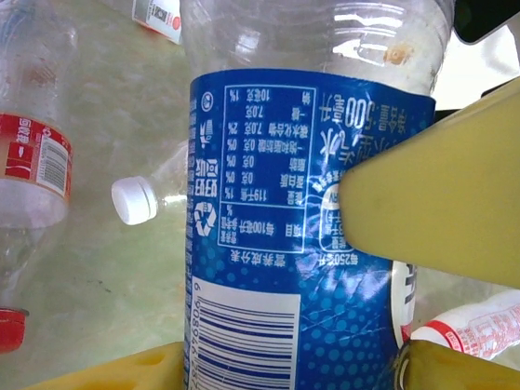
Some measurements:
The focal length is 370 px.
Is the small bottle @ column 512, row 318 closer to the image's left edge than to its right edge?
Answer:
no
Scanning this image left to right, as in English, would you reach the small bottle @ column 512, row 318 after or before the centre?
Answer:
after
